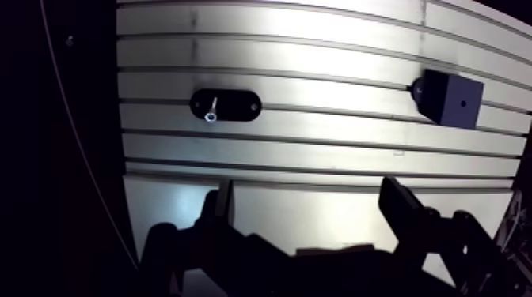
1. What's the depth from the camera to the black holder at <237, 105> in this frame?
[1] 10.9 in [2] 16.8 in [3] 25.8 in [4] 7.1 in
2
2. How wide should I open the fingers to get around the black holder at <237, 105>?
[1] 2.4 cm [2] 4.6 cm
2
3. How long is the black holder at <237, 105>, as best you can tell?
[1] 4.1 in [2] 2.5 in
1
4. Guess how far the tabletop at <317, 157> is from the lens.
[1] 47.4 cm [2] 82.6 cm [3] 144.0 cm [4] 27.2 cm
1
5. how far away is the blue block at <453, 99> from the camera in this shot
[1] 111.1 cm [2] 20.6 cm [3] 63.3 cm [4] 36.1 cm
4
